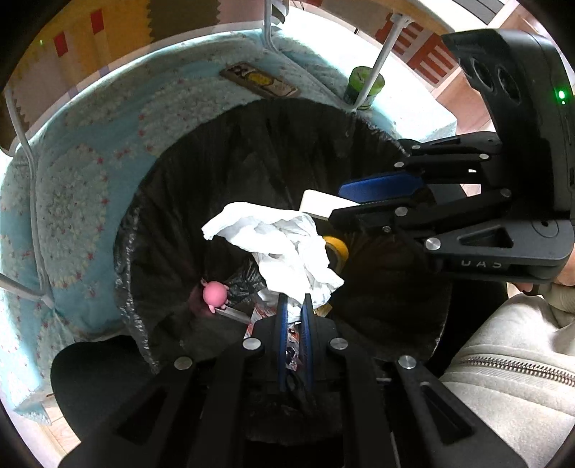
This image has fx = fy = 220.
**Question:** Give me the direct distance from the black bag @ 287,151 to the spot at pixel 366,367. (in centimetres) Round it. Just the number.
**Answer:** 15

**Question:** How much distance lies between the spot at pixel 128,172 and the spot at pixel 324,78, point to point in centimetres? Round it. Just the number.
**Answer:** 46

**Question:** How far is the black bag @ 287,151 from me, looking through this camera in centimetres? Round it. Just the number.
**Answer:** 16

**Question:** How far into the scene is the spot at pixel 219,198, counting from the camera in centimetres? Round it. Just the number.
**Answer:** 15

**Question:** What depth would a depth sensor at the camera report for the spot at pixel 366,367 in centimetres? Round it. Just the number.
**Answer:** 6

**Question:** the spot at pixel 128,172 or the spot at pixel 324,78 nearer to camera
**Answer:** spot at pixel 128,172

